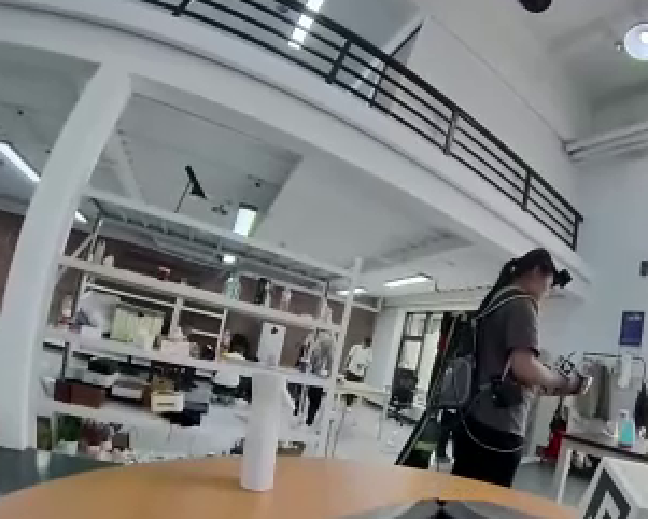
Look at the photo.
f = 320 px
Q1. Can you estimate how far the blue sign at column 636, row 326 is from the spot at column 485, row 360 (meters)? Number only.
A1. 3.42

